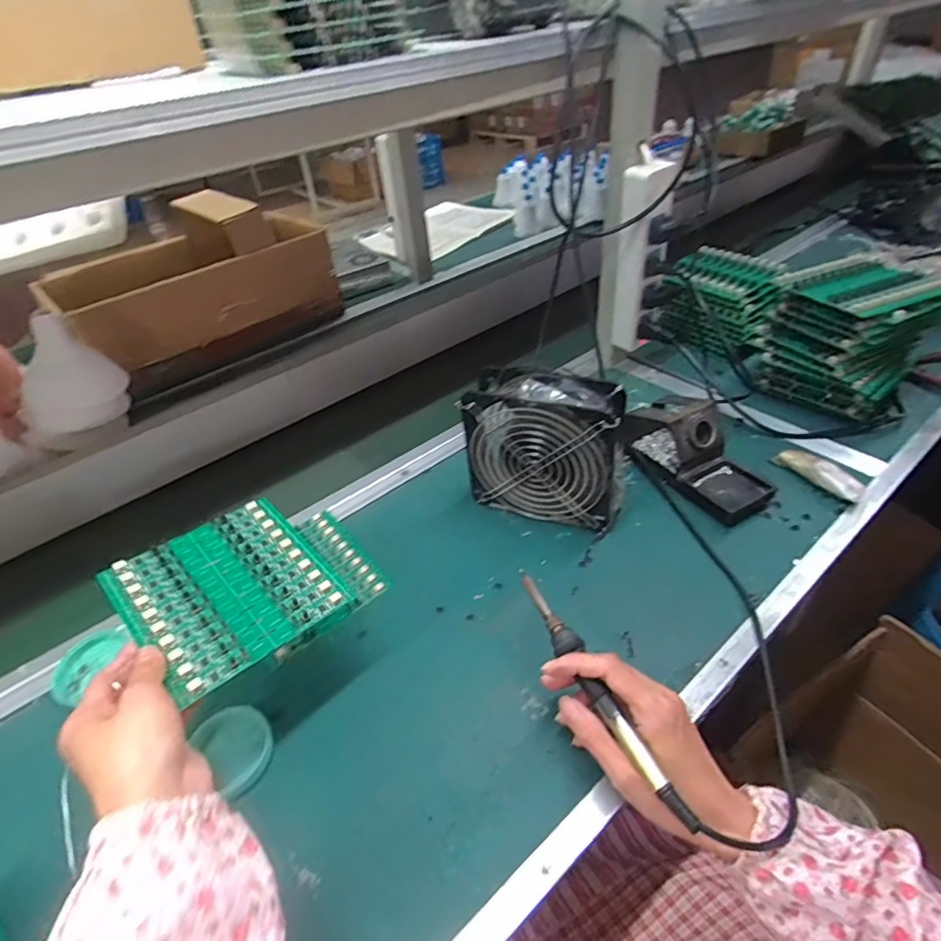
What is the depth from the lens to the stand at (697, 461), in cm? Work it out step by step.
Opposite edges: (654, 402), (740, 523)
Actual size across the line of sight: about 16.0 cm
Size in pixels = sqrt((740 - 654)^2 + (523 - 402)^2) = 148 px
Focal length: about 540 px
Depth = focal length * actual size / size in pixels = 540 * 16.0 / 148 = 58.4 cm
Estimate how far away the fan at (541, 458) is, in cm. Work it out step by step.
Opposite edges: (458, 405), (627, 405)
Actual size across the line of sight: about 17.1 cm
Size in pixels = 627 - 458 = 169 px
Depth = focal length * actual size / size in pixels = 540 * 17.1 / 169 = 54.6 cm
